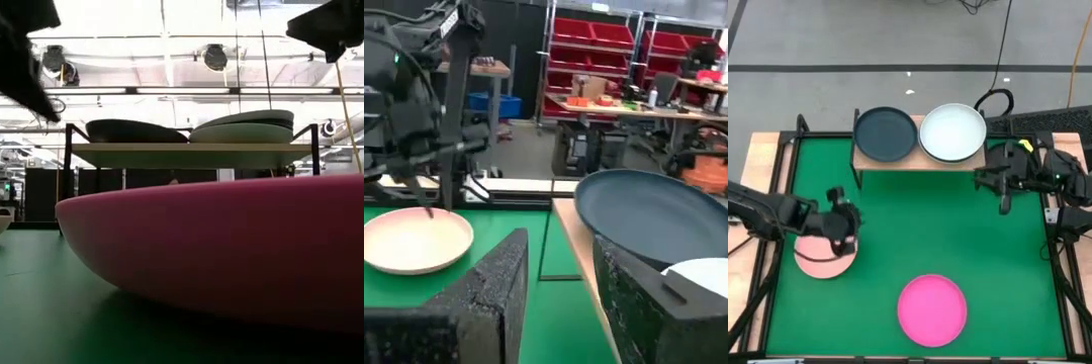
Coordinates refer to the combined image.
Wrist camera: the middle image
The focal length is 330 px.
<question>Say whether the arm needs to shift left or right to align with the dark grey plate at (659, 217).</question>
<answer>Right.</answer>
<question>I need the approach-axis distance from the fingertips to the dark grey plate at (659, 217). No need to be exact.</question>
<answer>About 0.27 meters.</answer>
